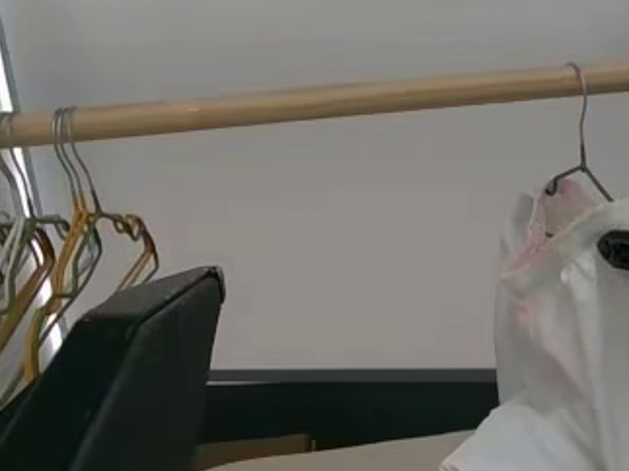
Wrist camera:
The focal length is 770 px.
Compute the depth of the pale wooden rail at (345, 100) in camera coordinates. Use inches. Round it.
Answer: 27 inches
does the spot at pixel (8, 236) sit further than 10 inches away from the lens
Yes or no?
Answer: yes
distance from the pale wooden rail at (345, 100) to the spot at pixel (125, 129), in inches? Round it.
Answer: 7 inches
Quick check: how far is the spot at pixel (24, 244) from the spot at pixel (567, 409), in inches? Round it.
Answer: 19 inches
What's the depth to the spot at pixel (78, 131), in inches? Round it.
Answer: 26 inches
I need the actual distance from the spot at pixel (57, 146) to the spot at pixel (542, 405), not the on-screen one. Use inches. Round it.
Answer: 18 inches
